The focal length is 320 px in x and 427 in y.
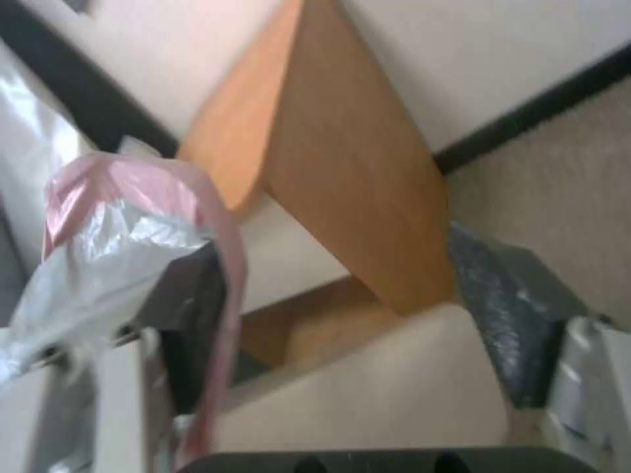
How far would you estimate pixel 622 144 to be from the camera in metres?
0.499

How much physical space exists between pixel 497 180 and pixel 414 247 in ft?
0.773

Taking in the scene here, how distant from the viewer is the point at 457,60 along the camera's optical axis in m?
0.563

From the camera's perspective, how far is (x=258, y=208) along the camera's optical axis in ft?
1.168

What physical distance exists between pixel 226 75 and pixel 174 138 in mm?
239

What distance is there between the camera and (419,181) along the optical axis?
0.617 metres

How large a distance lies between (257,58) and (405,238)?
1.060 feet

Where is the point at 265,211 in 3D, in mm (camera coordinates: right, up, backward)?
(-56, 22, -357)

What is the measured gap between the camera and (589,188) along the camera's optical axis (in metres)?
0.509

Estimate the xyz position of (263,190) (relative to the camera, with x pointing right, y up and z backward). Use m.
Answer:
(-0.054, 0.037, -0.327)

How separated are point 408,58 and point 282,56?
0.277 meters

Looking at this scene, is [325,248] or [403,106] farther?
[403,106]

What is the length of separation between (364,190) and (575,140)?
0.403m

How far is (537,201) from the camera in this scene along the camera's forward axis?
1.846 feet

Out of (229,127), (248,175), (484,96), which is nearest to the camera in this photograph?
(248,175)

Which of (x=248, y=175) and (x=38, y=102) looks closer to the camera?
(x=248, y=175)

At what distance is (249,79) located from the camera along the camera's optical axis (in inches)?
19.29

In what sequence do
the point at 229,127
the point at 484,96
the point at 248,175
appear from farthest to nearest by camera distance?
the point at 484,96, the point at 229,127, the point at 248,175

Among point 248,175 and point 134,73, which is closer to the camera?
point 248,175

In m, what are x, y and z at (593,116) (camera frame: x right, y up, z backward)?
(0.482, 0.158, -0.543)

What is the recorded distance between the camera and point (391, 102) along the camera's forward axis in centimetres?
59.8

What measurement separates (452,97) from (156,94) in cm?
63.3

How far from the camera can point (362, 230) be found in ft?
1.430
